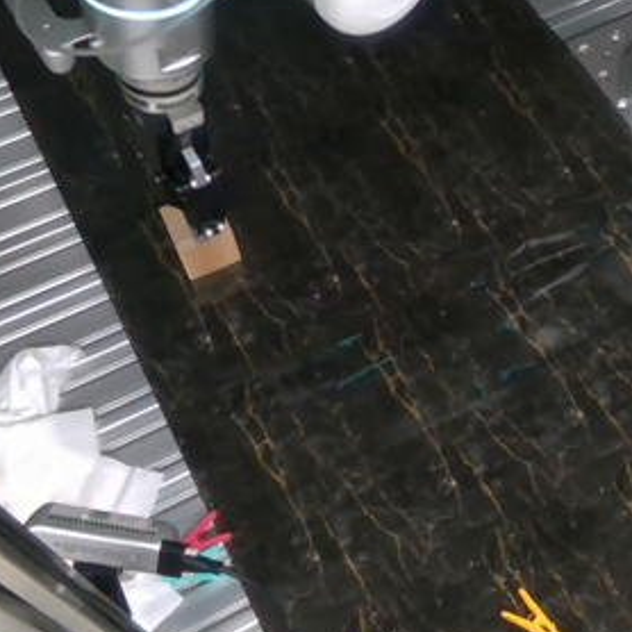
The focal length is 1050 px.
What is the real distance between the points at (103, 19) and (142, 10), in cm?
3.6
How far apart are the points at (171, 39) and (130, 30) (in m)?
0.03
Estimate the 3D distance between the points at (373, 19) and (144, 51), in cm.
18.2
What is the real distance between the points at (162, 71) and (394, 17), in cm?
19.2
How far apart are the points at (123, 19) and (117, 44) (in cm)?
2.2
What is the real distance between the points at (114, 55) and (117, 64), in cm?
1.2
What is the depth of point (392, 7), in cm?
73.4
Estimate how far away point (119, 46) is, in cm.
77.8
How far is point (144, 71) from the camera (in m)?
0.80
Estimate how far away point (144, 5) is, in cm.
74.0
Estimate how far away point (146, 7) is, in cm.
74.2
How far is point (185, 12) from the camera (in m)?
0.77
